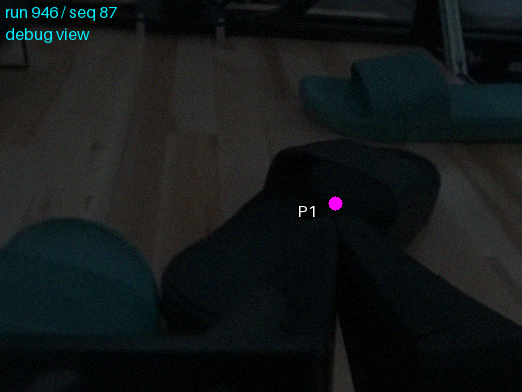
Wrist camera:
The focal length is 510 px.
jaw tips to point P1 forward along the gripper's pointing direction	205 mm
